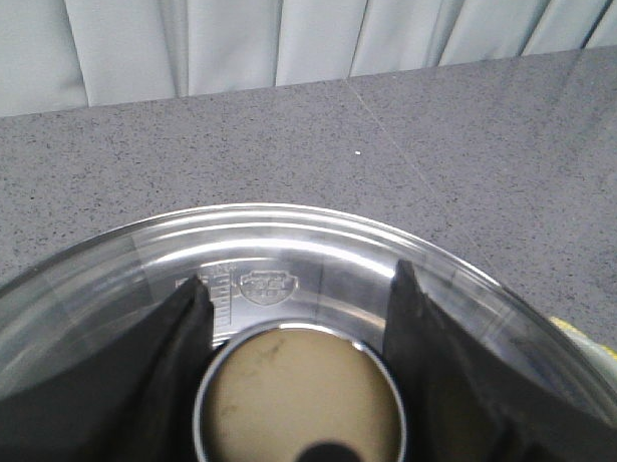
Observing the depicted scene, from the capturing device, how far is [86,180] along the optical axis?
1.329ft

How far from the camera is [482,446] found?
0.08 meters

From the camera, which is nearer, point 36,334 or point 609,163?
point 36,334

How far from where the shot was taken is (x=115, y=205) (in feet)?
1.28

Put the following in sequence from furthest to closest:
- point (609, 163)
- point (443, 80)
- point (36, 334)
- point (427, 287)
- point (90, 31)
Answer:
1. point (443, 80)
2. point (609, 163)
3. point (90, 31)
4. point (427, 287)
5. point (36, 334)

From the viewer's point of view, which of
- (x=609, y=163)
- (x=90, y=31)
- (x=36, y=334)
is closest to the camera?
(x=36, y=334)

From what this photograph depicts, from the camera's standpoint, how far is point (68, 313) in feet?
0.60

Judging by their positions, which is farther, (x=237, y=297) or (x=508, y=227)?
(x=508, y=227)

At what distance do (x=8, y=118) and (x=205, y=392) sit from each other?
44.3 centimetres

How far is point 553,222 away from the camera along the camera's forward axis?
44.0 cm

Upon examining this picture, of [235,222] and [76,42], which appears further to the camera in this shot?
[76,42]

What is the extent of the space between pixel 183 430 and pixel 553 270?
1.234ft

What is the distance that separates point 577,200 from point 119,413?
486 mm

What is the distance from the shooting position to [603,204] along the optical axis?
46.6cm

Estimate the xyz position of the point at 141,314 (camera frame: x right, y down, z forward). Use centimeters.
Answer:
(-6.6, 3.3, 19.9)

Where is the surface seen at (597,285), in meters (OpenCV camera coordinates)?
(0.230, 0.043, 0.397)

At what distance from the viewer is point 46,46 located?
40.9 centimetres

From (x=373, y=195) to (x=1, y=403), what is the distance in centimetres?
38.4

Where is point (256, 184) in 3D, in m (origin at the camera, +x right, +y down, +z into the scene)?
(-0.045, -0.040, 0.426)

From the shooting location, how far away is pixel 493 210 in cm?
44.1

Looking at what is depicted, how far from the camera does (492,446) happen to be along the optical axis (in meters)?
0.07

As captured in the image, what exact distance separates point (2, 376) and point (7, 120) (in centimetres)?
35.1

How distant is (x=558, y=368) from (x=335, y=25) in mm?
420
